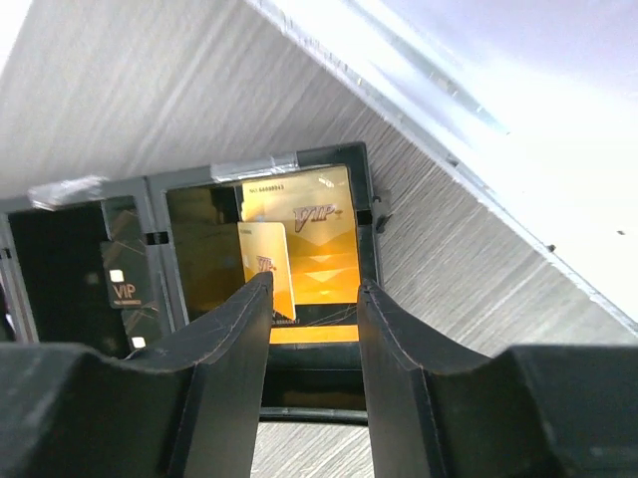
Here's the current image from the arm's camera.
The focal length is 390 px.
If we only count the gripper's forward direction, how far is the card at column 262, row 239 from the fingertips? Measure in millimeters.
I'd say 69 mm.

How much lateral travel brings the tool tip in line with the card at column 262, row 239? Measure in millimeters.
It comes to 32 mm left.

